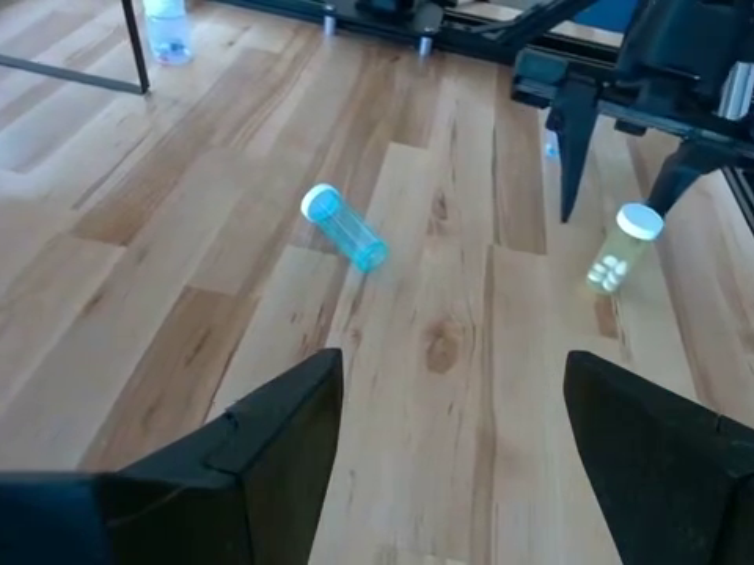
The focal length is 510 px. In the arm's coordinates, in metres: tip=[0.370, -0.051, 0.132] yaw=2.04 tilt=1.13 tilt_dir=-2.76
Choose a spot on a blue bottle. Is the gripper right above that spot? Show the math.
Blue bottle: at (325, 209)
Going straight down, the gripper lands: below the image
Offset right in the image ~ -0.052 m
Offset up in the image ~ 0.208 m
Image right, in the arm's axes = (cos(yaw), sin(yaw)) = (cos(2.04), sin(2.04)) = (-0.452, 0.892)
Image up, in the arm's axes = (-sin(yaw), cos(yaw)) = (-0.892, -0.452)
Move = offset right * image right + offset up * image up = -0.052 * (-0.452, 0.892) + 0.208 * (-0.892, -0.452) = (-0.162, -0.140) m
Goal = tip + move = (0.370, -0.051) + (-0.162, -0.140) = (0.208, -0.191) m
Distance to move = sqrt((-0.162)**2 + (-0.140)**2) = 0.214 m
Lined up (within 0.02 m)? 0.214 >= 0.02, so no
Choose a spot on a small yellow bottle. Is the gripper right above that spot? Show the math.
Small yellow bottle: at (636, 229)
Going straight down, the gripper lands: below the image
Offset right in the image ~ 0.136 m
Offset up in the image ~ 0.174 m
Image right, in the arm's axes = (cos(yaw), sin(yaw)) = (cos(2.04), sin(2.04)) = (-0.452, 0.892)
Image up, in the arm's axes = (-sin(yaw), cos(yaw)) = (-0.892, -0.452)
Move = offset right * image right + offset up * image up = 0.136 * (-0.452, 0.892) + 0.174 * (-0.892, -0.452) = (-0.217, 0.043) m
Goal = tip + move = (0.370, -0.051) + (-0.217, 0.043) = (0.153, -0.008) m
Distance to move = sqrt((-0.217)**2 + 0.043**2) = 0.221 m
Lined up (within 0.02 m)? 0.221 >= 0.02, so no
